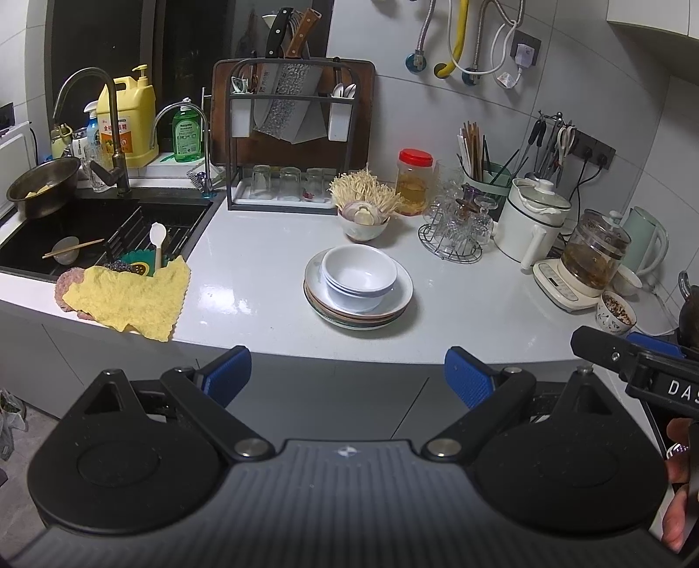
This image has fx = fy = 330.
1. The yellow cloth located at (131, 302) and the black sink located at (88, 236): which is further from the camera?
Looks like the black sink.
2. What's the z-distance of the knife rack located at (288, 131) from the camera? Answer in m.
Roughly 0.687 m from the viewpoint.
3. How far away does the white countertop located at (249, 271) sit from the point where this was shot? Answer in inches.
23.8 in from the camera.
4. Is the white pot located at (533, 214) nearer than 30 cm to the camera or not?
No
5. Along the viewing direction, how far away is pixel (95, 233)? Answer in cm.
The depth is 83.1 cm.
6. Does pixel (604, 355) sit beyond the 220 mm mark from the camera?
No
